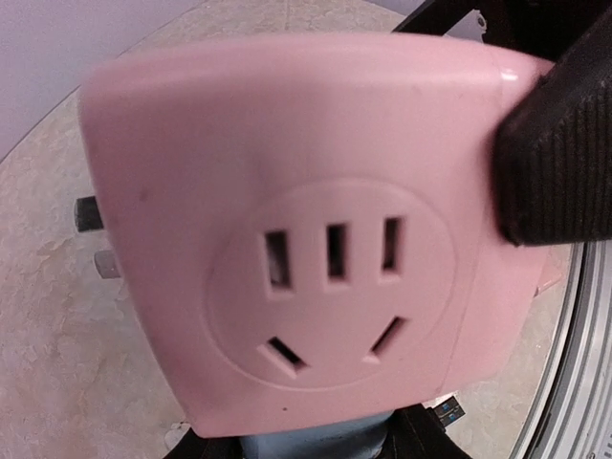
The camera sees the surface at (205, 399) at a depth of 0.05 m.
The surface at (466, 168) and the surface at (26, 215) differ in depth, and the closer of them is the surface at (466, 168).
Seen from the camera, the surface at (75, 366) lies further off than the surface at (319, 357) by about 0.20 m.
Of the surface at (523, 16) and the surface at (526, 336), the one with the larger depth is the surface at (526, 336).
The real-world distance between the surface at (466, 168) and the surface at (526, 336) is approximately 0.34 m.
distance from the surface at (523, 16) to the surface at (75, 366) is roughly 0.38 m
